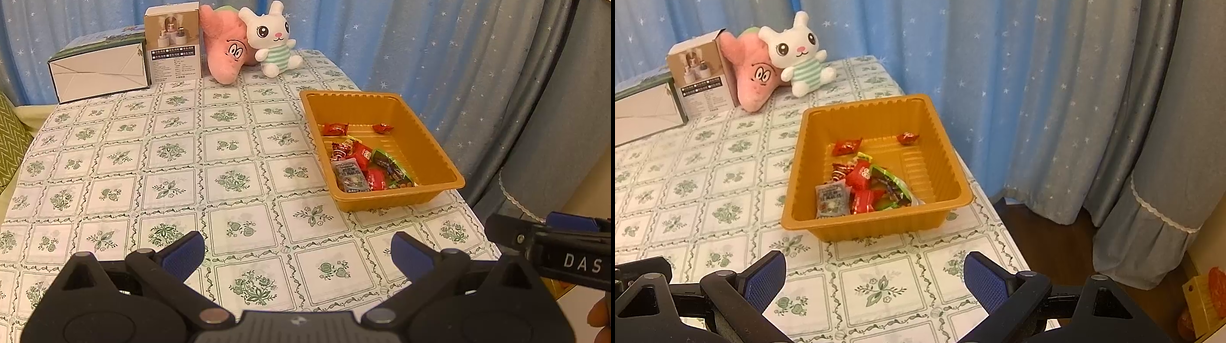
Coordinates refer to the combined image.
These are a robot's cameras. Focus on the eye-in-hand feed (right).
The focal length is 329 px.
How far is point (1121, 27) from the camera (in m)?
0.709
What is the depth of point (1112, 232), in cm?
102.3
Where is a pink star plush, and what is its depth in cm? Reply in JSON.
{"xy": [753, 77], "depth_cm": 69.4}
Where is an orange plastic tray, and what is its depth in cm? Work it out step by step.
Pixel: (946, 155)
Endpoints: (789, 179), (957, 156)
Apparent size = √((957 − 789)² + (179 − 156)²) = 170 px
Physical size ≈ 21.5 cm
Distance from the camera = focal length × physical size / apparent size = 329 × 21.5 / 170 = 41.6 cm
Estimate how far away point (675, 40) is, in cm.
89.9
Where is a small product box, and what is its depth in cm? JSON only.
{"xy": [701, 79], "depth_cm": 67.0}
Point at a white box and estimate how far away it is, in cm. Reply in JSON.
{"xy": [640, 114], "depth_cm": 65.3}
